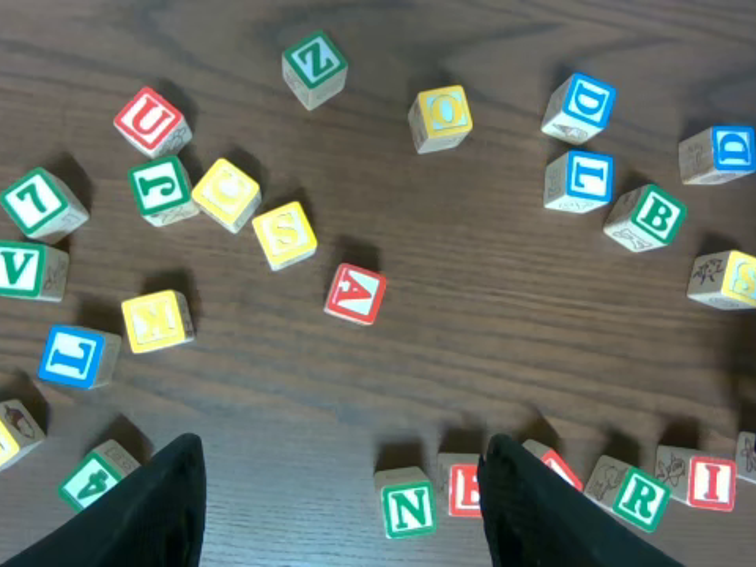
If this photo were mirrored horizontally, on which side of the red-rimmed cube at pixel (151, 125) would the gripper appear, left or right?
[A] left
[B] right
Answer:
[A] left
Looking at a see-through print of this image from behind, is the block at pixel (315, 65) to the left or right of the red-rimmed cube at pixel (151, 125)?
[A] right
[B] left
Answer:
[B] left
